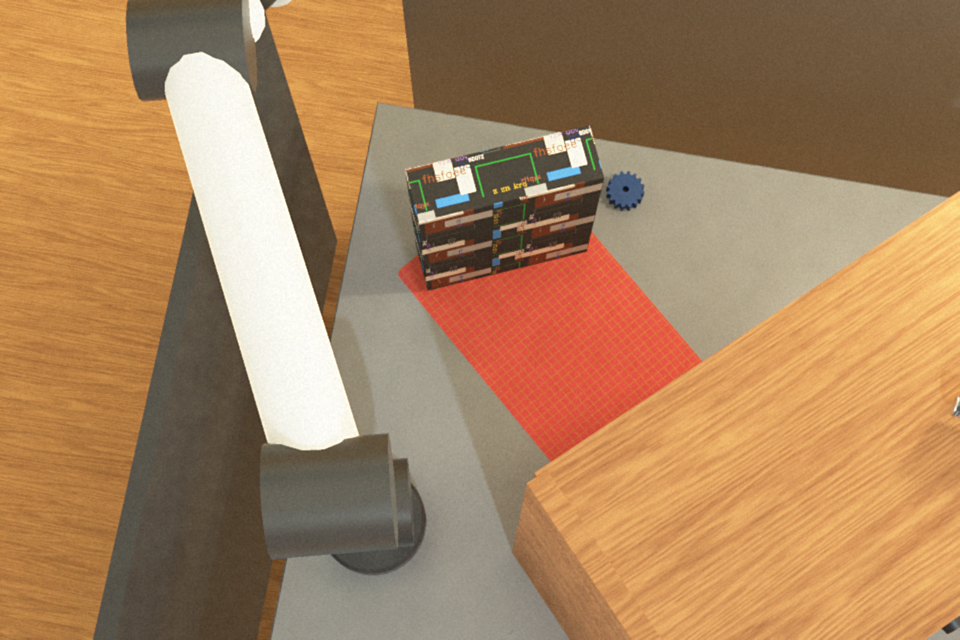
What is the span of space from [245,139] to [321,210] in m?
1.06

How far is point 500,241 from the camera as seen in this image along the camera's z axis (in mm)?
1750

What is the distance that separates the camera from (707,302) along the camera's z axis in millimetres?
1875

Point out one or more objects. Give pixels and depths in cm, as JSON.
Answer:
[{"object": "box", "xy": [505, 207], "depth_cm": 163.1}]

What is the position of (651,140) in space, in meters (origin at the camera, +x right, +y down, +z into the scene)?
(0.251, -0.263, 2.425)

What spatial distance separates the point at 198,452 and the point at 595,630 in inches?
22.04

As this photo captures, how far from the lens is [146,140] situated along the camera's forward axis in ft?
8.73

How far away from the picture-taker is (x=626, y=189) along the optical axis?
6.233 feet

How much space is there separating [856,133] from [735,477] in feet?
3.76

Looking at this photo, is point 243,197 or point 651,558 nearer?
point 651,558

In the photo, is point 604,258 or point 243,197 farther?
point 604,258

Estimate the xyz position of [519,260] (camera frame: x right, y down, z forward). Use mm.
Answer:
(44, -66, 1848)

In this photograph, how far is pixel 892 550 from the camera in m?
1.21

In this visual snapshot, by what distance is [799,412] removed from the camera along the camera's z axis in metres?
1.23

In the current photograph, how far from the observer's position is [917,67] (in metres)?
2.01

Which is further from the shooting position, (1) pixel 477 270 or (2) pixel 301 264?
(1) pixel 477 270

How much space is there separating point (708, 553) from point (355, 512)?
0.855 ft

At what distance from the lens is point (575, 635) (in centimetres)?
167.7
